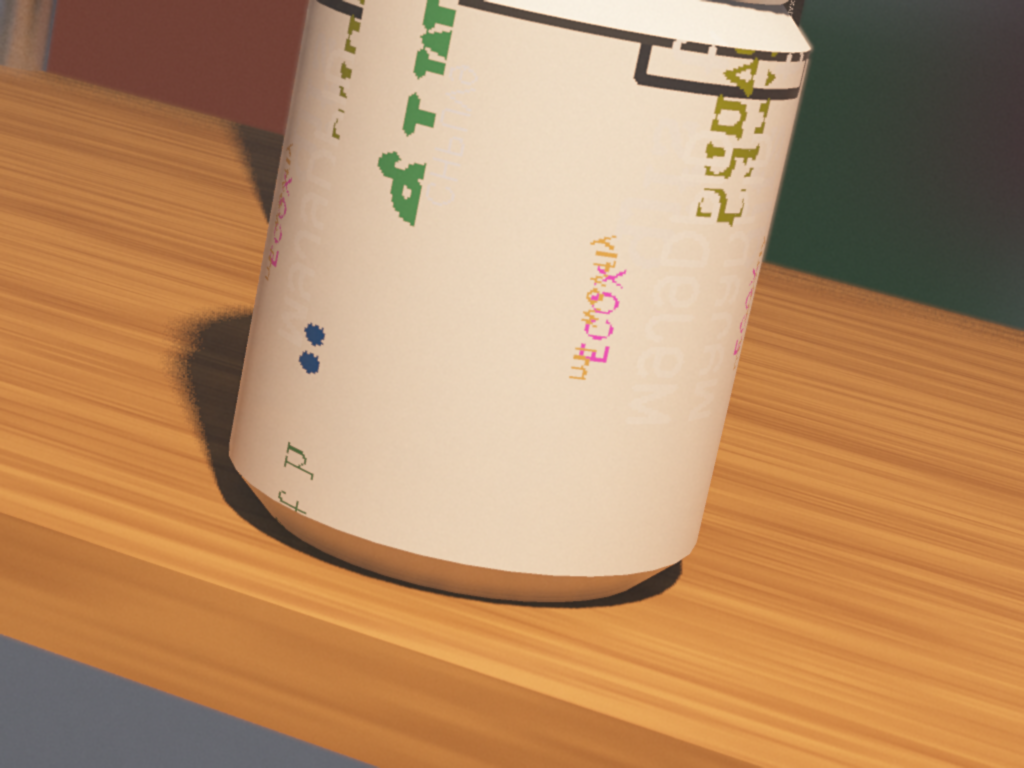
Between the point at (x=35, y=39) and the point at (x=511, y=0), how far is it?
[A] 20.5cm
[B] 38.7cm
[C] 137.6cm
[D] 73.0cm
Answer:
B
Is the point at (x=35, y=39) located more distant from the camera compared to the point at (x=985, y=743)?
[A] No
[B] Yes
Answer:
B
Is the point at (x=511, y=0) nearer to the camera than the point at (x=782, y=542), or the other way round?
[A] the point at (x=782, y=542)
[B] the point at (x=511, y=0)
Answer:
B
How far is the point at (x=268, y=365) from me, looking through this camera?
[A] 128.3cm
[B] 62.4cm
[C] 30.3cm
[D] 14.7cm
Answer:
C
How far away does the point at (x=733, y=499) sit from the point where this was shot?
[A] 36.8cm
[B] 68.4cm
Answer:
A
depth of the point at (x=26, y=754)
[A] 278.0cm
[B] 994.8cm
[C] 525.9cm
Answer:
A
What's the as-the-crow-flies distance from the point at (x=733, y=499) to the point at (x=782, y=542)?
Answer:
1.9cm.
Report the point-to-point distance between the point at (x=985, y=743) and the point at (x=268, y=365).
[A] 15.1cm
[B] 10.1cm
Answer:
B
